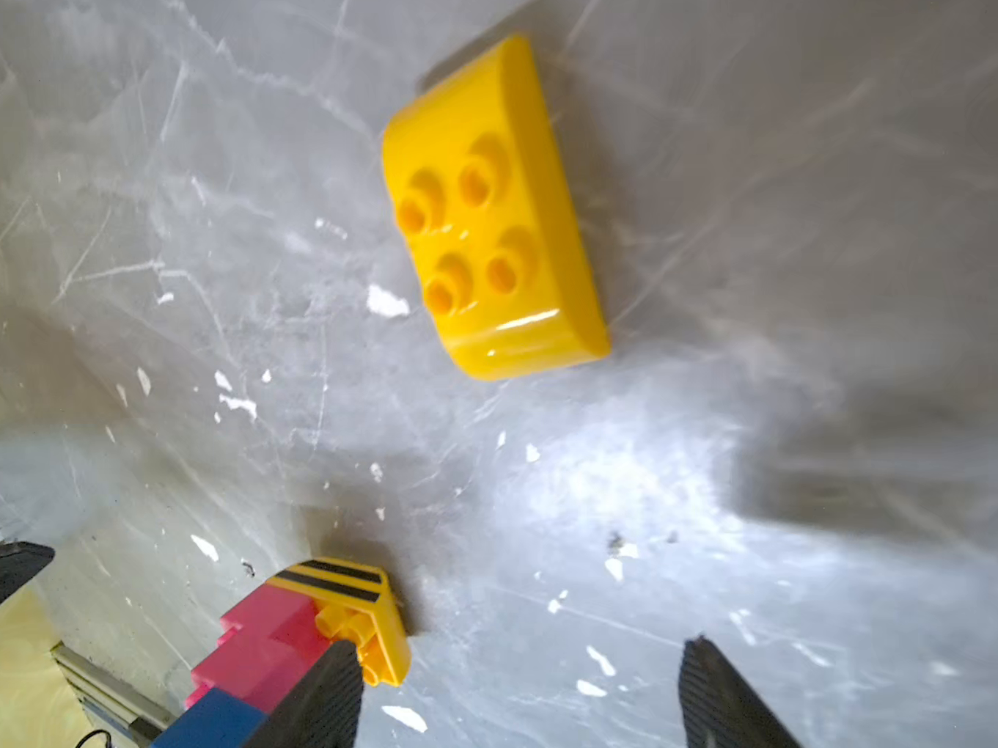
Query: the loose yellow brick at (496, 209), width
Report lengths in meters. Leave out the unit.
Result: 0.037
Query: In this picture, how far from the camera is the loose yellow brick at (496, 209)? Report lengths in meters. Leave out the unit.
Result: 0.099
